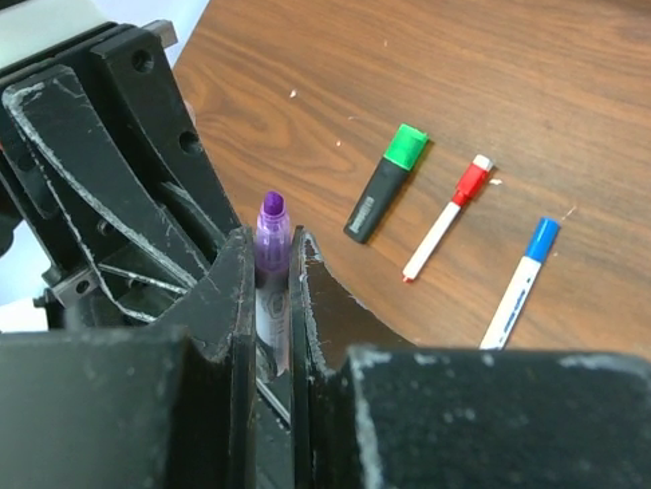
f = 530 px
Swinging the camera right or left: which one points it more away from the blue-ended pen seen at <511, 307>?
left
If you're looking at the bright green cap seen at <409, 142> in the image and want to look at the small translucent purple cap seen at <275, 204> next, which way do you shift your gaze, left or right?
left
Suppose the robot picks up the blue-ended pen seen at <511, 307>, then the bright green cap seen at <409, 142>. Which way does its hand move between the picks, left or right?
left
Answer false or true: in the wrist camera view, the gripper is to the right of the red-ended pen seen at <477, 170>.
false
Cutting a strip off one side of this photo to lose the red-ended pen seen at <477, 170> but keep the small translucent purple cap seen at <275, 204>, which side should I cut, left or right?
right
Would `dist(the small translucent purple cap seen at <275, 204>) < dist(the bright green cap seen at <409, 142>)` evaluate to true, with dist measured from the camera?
yes
